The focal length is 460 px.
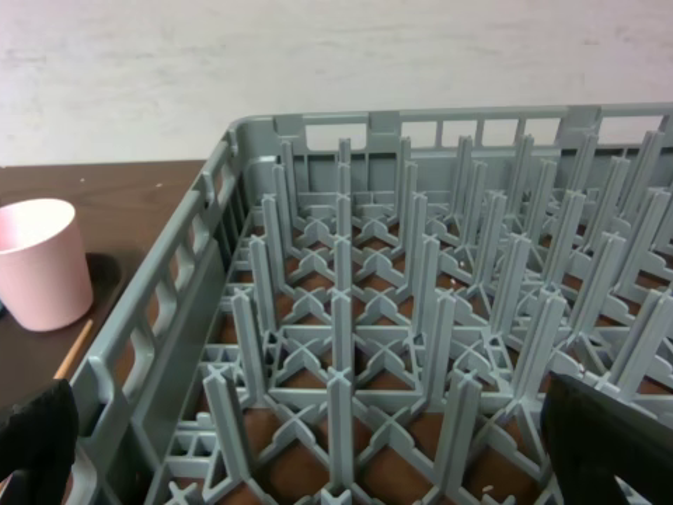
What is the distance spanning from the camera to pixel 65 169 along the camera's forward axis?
60.1 cm

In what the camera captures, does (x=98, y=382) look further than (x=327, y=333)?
No

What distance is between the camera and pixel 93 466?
0.597 feet

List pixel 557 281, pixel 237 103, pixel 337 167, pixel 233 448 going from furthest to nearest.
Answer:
pixel 237 103
pixel 337 167
pixel 557 281
pixel 233 448

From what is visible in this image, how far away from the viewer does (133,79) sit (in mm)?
554

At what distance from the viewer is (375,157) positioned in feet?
1.52

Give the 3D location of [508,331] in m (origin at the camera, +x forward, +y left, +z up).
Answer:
(0.310, -0.114, -0.053)

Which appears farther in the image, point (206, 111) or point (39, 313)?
point (206, 111)

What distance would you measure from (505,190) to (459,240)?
0.315ft

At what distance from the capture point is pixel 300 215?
459 millimetres

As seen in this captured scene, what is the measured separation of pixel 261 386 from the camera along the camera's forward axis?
0.27 m

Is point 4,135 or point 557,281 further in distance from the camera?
point 4,135

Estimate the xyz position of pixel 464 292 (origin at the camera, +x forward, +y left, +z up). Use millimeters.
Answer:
(346, -95, -30)

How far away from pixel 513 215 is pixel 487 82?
0.21 metres

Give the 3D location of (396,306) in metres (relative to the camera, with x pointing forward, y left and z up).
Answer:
(0.332, -0.043, -0.039)

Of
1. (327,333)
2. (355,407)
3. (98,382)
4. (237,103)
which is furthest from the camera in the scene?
(237,103)

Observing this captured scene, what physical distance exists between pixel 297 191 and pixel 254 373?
250 mm

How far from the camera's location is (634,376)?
25.8 centimetres

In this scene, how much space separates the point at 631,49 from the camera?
21.14 inches

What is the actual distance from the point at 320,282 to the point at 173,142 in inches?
13.74

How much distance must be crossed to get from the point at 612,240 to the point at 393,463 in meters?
0.18

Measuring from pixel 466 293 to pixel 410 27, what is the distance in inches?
13.29

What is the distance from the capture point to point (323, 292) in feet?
1.15
